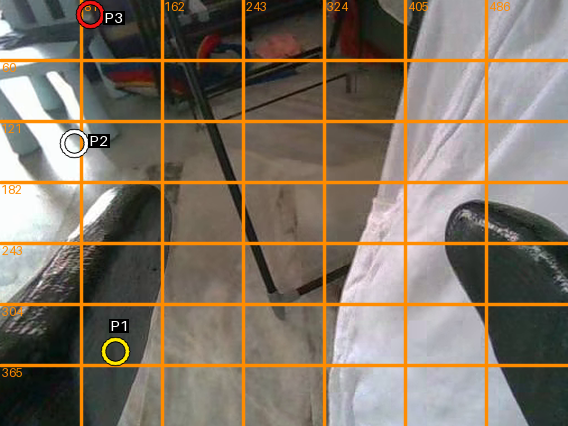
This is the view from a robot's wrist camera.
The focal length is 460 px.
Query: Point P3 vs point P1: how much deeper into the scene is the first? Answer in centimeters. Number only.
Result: 115.3
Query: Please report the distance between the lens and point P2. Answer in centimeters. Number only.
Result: 129.0
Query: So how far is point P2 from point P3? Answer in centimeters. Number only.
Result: 36.2
